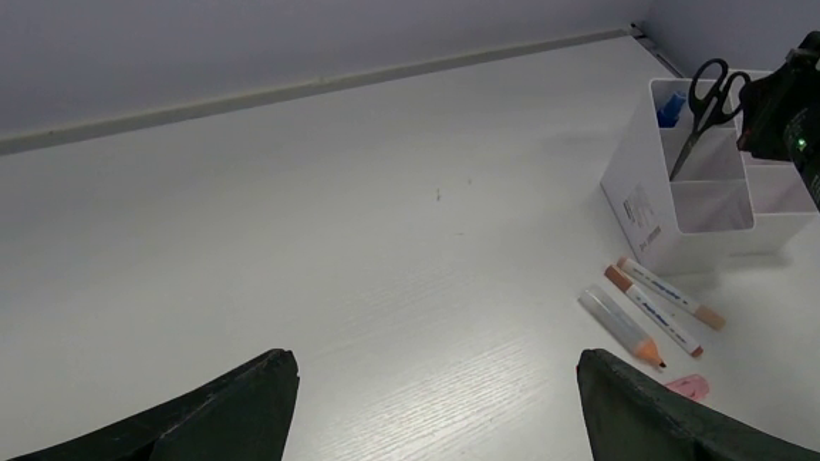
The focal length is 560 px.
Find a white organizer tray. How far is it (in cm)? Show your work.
Pixel: (732, 204)
Opposite edges: (627, 129), (757, 252)
Size in the image = sqrt((757 - 627)**2 + (252 - 129)**2) = 179 px
Actual size ~ 19.9 cm
Distance = focal length * actual size / size in the image = 560 * 19.9 / 179 = 62.3 cm
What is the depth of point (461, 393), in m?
0.47
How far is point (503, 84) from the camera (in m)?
0.72
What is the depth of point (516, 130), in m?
0.67
